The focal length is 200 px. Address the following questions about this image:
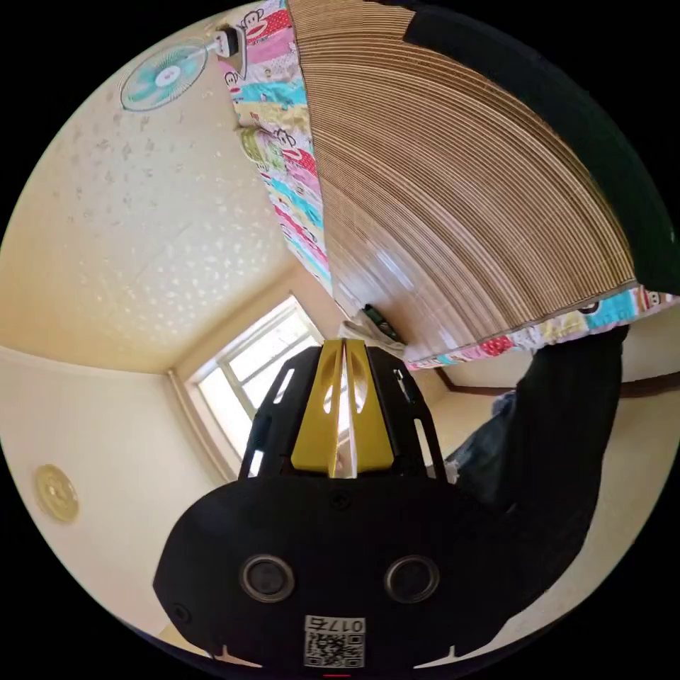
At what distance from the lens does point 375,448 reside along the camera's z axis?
6.4 cm

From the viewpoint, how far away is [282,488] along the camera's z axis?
1.83 inches
